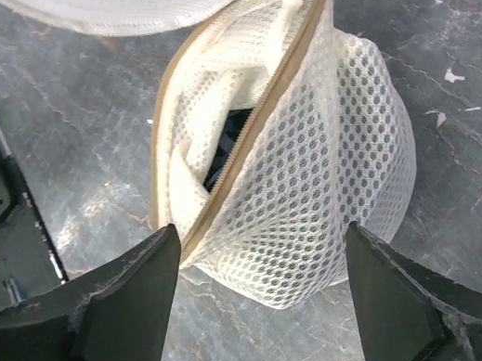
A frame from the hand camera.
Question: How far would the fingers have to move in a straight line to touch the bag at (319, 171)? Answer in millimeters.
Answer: 34 millimeters.

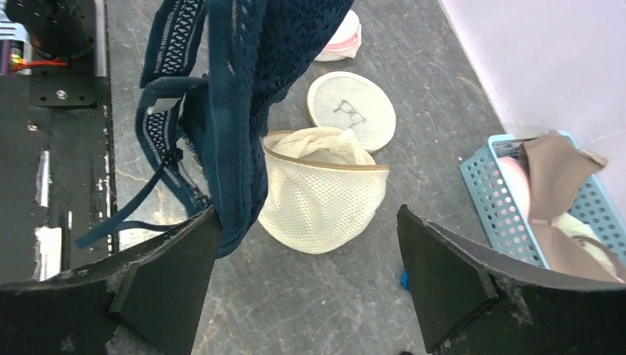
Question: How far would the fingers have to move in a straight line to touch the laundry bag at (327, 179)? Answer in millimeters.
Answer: 223 millimeters.

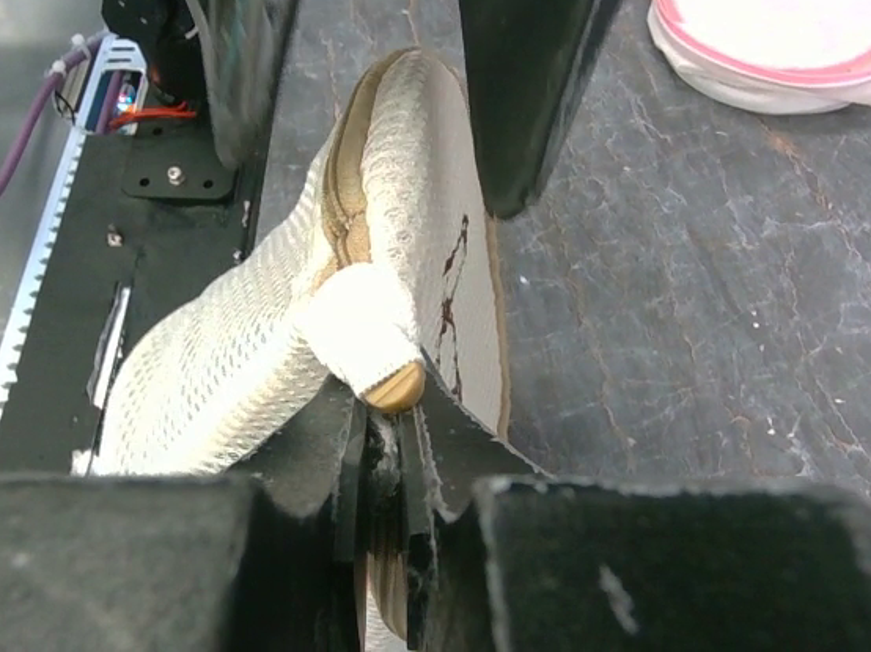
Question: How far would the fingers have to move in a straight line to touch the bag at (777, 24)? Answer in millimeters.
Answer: 424 millimeters.

